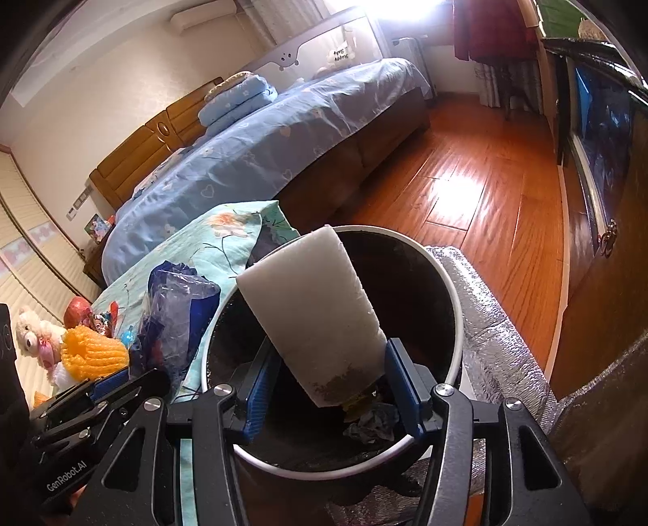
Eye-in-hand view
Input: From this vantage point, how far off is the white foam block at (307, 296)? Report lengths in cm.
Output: The camera sees the white foam block at (307, 296) at a depth of 10 cm.
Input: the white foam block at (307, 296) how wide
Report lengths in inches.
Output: The width of the white foam block at (307, 296) is 2 in.
